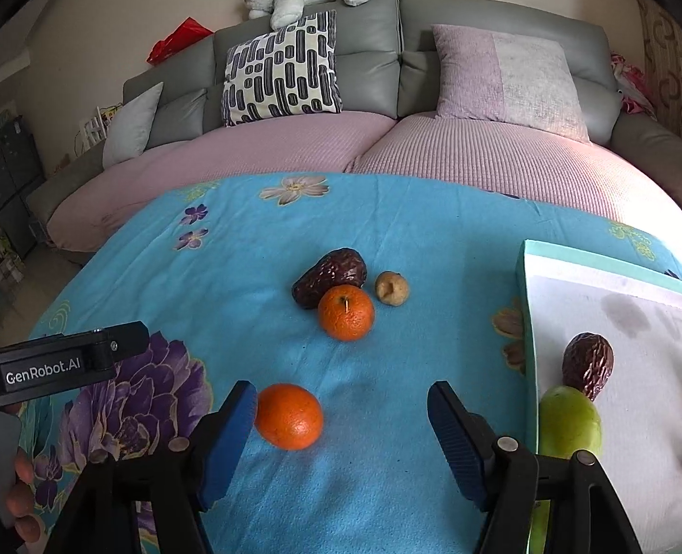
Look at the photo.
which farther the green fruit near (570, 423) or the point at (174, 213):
The point at (174, 213).
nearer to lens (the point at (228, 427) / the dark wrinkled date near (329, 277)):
The point at (228, 427).
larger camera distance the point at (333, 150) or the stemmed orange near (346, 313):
The point at (333, 150).
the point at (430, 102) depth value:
29.4 in.
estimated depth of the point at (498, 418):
5.1 in.
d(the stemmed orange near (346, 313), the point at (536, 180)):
14.5 in.
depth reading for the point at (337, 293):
7.2 in.
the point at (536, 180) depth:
13.6 in.
